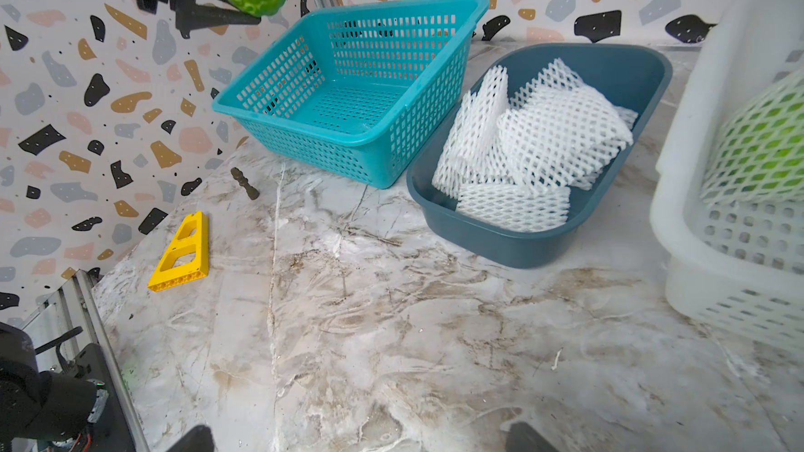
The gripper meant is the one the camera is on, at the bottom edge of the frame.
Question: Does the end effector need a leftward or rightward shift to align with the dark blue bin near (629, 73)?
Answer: right

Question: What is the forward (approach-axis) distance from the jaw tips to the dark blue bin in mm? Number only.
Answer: 291

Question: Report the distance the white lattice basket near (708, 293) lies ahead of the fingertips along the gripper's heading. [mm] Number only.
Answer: 100

